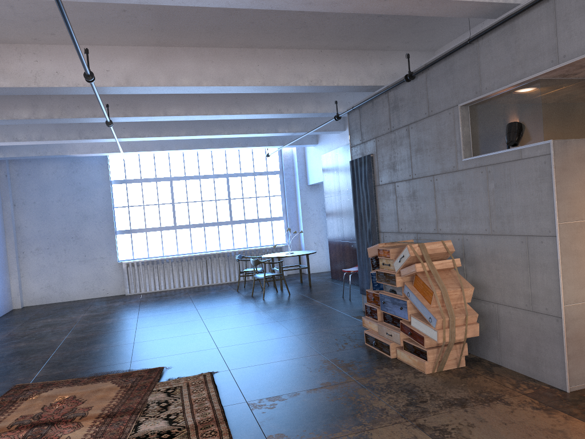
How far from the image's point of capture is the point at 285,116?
9088 millimetres

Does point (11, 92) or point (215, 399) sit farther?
point (11, 92)

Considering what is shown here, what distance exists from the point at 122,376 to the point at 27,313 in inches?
276

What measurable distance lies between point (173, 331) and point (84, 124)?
14.8 feet

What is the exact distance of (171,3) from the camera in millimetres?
4041

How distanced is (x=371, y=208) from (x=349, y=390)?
3.50 m

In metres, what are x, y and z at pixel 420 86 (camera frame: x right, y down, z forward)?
(1.29, -1.74, 6.11)

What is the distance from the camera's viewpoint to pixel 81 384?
562cm

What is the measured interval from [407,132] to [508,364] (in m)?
3.08

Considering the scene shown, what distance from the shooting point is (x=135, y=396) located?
5.05 m

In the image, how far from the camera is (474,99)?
5.15 m

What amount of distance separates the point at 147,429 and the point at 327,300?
5.81m

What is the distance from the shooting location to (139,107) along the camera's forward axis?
26.5 feet

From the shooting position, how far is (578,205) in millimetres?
4324

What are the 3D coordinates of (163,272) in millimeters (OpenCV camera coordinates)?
(-3962, 1101, 13333)

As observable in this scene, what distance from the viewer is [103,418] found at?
14.9 ft

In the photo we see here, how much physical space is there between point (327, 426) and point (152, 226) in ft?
34.9

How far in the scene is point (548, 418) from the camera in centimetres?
384

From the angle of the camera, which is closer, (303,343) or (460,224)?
(460,224)

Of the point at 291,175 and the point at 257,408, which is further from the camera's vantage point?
the point at 291,175

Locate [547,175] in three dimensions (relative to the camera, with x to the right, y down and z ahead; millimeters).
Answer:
(1987, -471, 4306)

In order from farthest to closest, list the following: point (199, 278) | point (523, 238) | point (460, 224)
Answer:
point (199, 278) → point (460, 224) → point (523, 238)

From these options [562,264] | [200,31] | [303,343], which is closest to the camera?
[562,264]
